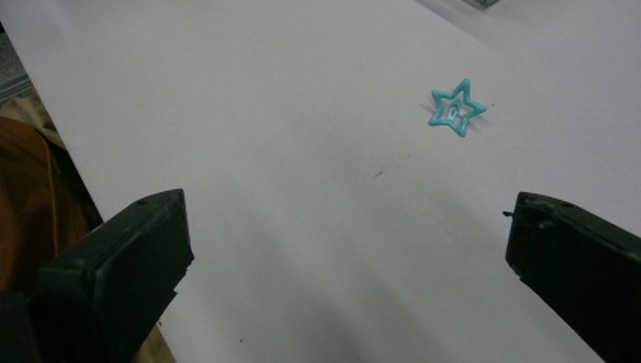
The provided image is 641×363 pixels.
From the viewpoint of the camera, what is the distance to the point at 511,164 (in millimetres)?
167

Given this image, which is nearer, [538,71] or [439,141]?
[439,141]

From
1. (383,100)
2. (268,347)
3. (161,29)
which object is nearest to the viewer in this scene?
(268,347)

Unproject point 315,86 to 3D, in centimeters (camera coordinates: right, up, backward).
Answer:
(-0.3, 5.6, -19.7)

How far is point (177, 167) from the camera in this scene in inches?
6.86

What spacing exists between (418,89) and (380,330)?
133 millimetres

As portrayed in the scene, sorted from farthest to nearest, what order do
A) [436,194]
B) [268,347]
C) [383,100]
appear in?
[383,100] → [436,194] → [268,347]

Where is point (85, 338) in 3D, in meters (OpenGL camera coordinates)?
(-0.040, -0.027, -0.056)

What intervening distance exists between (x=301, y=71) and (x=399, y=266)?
5.06 inches

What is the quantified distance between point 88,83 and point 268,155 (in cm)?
13.1

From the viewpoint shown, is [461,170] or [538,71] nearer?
[461,170]

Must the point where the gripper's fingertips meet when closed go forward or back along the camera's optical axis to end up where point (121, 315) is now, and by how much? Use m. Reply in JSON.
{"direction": "back", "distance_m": 0.052}

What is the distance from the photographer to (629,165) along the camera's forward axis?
16.4cm

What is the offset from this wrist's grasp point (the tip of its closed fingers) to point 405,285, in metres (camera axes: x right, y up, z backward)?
(0.028, -0.038, -0.029)

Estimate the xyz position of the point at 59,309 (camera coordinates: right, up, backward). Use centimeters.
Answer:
(-4.4, -2.2, -5.5)

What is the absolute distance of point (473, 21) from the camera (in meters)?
0.218

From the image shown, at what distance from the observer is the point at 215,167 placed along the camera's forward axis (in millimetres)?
173

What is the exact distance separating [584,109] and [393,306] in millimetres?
154

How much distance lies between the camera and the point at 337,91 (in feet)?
0.637

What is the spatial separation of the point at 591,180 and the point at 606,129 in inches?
1.43

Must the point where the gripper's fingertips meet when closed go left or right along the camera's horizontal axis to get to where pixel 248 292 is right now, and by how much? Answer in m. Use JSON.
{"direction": "left", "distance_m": 0.040}

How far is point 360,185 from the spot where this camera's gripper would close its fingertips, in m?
0.054

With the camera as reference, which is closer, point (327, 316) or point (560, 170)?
point (327, 316)

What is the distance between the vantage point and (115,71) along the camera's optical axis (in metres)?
0.210

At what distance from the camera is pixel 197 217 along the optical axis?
0.161 metres

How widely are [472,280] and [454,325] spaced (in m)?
0.021

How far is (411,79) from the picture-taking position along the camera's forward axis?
19.6 cm
